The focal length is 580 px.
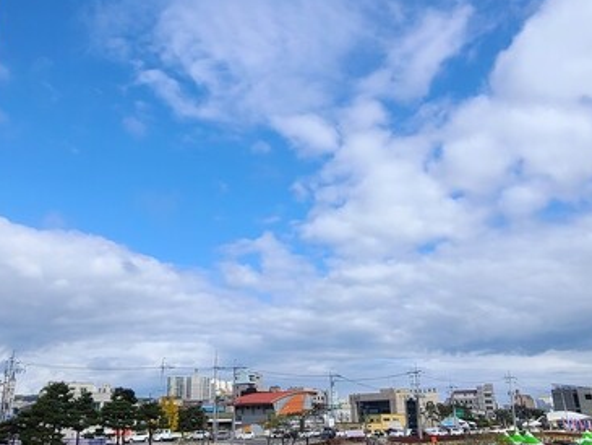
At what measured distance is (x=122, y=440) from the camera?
241 feet

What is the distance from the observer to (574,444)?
6331 cm

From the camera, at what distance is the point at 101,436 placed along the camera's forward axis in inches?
3061

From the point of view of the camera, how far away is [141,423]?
231 ft

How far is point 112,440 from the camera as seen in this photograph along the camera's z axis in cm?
7494

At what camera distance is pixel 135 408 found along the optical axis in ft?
201

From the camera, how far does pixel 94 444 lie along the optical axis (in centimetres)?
6978
